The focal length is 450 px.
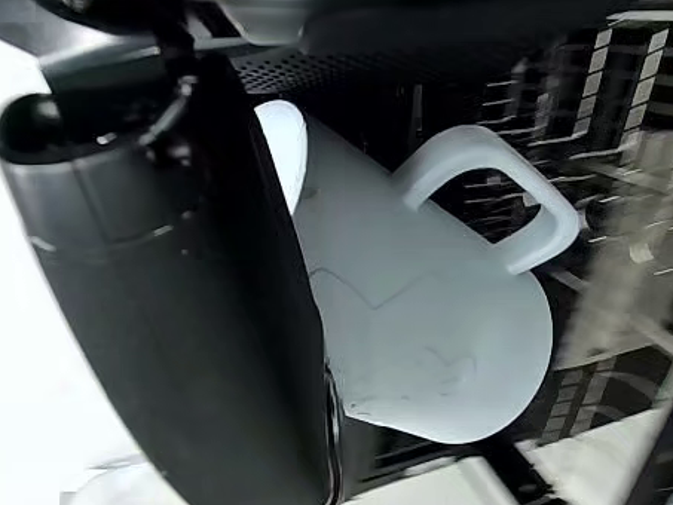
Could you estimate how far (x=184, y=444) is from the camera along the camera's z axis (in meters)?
0.073

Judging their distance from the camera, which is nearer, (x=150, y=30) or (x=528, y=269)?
(x=150, y=30)

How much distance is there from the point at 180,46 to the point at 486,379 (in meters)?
0.132

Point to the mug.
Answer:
[434,339]

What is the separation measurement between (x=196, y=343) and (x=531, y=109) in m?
0.398

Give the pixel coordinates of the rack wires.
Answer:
[672,178]

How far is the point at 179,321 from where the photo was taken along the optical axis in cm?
6.1

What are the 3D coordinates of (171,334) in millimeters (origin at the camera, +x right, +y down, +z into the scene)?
(-23, 11, 62)

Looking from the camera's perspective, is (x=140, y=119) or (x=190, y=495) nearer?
(x=140, y=119)

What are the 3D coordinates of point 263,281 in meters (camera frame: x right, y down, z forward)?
(-0.010, 0.004, 0.064)

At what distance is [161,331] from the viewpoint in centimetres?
6.1

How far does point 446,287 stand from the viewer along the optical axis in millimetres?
134

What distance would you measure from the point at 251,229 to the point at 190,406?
0.096ft

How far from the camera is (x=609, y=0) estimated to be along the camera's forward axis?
53 millimetres

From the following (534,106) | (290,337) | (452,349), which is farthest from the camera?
(534,106)

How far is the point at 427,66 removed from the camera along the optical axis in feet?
0.234

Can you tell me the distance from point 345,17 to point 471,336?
0.111 m

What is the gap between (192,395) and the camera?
0.220ft

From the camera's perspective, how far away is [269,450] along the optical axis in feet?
0.247
